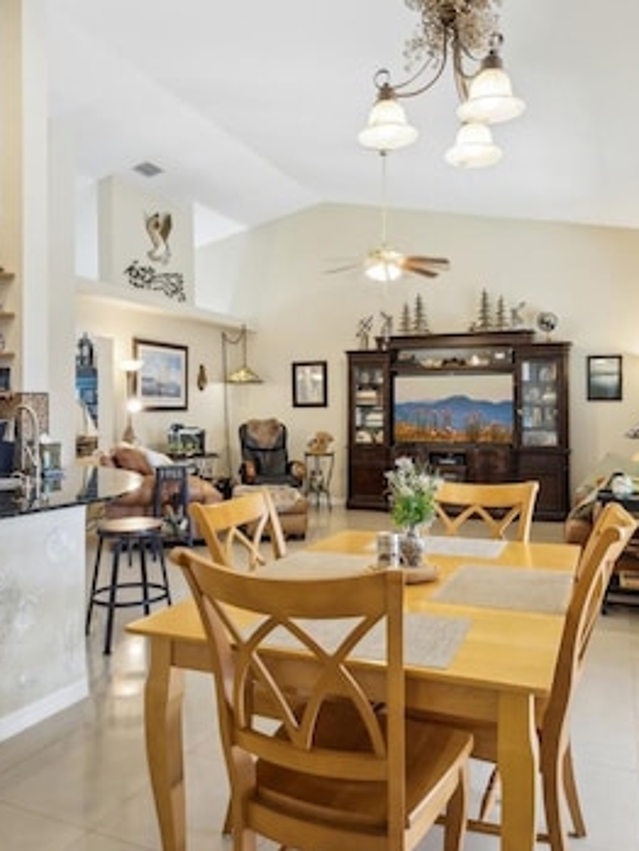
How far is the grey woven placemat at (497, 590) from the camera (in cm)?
194.8
